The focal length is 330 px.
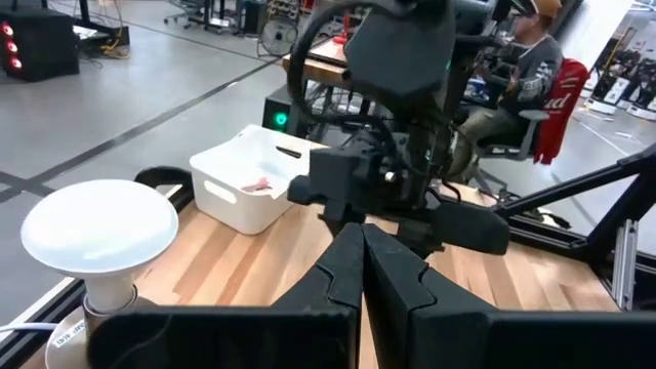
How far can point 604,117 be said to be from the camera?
478.5 cm

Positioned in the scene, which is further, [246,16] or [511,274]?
[246,16]

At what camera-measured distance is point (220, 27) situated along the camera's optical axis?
17.432ft

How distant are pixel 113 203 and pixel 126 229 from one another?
0.028 m

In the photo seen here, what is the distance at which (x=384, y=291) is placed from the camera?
74mm

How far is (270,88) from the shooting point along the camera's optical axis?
3.907m

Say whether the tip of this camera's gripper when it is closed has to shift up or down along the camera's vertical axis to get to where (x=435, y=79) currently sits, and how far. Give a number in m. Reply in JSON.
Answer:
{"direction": "up", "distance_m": 0.083}

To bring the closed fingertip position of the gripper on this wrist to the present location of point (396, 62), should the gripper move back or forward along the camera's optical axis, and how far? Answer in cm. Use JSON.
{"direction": "forward", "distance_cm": 9.1}

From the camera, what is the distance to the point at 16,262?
1.307 m

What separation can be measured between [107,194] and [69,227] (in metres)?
0.040

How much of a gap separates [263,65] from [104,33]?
6.191 ft

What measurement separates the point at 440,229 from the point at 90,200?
9.93 inches

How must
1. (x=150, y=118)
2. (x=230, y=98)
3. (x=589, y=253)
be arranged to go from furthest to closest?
(x=230, y=98) > (x=150, y=118) > (x=589, y=253)

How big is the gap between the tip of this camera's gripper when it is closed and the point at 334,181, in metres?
0.136

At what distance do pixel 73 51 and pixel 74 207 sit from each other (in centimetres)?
360.9

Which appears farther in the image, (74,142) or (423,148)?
(74,142)

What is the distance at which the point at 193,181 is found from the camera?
0.497 m

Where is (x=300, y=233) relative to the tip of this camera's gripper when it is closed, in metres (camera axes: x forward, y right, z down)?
(0.423, -0.057, 0.054)

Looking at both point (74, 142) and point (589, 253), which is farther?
point (74, 142)

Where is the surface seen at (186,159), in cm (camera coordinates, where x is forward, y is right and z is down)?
(220.2, -95.8, -18.7)

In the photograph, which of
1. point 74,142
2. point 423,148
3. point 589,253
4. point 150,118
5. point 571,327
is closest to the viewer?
point 571,327

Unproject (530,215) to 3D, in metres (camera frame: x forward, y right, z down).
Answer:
(0.709, 0.431, 0.061)

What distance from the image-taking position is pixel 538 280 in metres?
0.564

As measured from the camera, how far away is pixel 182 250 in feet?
1.467

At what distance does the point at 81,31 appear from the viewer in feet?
11.225

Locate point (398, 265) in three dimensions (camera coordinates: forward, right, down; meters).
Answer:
(0.076, 0.016, 0.018)

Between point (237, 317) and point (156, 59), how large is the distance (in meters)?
4.479
